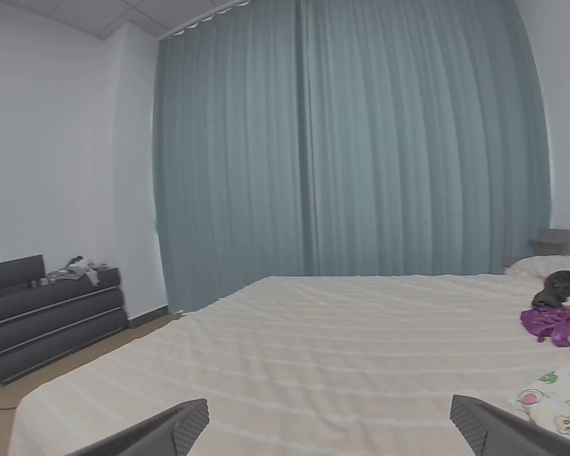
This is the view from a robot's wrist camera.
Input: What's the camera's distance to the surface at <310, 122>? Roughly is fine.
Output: 74 in
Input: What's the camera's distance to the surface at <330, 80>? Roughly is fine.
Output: 71 in
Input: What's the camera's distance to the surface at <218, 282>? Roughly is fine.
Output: 86 in
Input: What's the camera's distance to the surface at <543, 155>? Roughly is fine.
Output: 50 in
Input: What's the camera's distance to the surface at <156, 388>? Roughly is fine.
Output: 19 in
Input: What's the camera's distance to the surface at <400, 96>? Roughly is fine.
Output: 64 in
